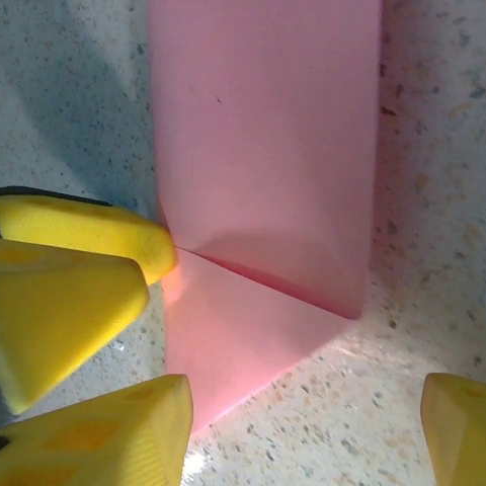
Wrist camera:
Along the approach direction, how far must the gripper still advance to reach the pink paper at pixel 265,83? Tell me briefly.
Something like 2.2 inches.
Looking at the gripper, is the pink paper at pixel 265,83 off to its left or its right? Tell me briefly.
I'm going with left.
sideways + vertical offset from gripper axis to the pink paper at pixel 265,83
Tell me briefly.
Go 0.5 inches left and 2.5 inches up.
